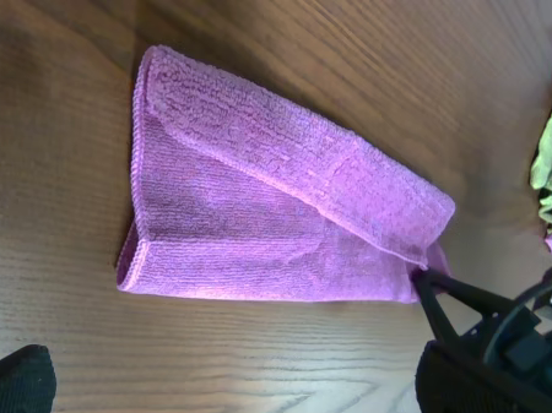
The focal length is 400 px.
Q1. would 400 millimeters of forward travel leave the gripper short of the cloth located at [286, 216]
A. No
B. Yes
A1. A

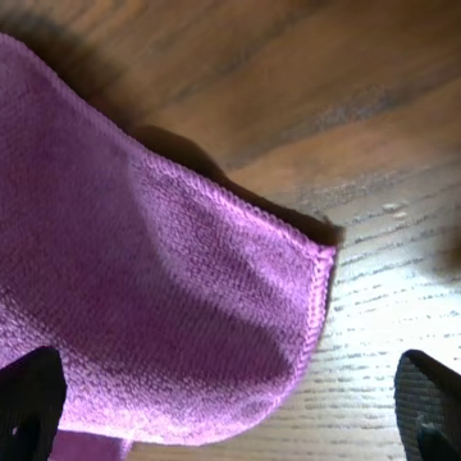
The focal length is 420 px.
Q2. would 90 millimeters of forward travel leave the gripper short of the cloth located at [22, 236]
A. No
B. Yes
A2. A

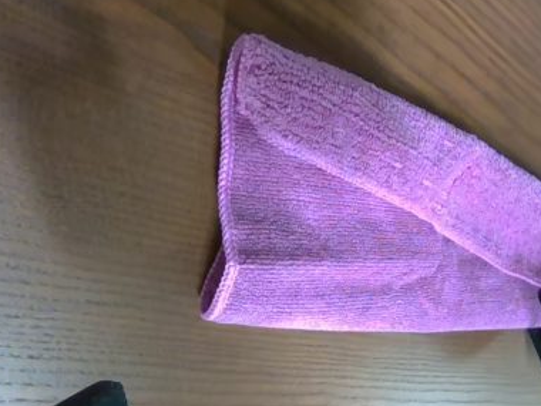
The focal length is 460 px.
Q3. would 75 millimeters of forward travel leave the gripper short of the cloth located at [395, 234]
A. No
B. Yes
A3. B

